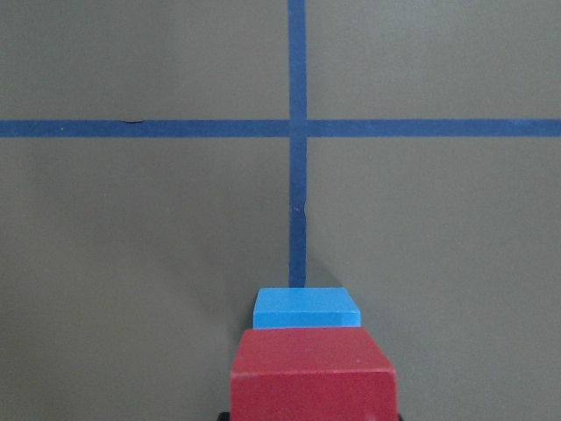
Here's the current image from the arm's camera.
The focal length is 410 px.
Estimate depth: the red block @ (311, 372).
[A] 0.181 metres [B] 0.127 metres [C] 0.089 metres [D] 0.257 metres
B
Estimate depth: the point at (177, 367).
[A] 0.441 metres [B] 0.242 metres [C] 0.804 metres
B
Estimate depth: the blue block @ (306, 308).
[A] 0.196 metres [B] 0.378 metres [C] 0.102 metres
A
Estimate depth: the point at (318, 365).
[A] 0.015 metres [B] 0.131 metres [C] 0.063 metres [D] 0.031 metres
B
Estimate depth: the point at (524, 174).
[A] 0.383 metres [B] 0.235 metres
B
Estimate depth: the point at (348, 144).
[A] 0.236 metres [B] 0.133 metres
A
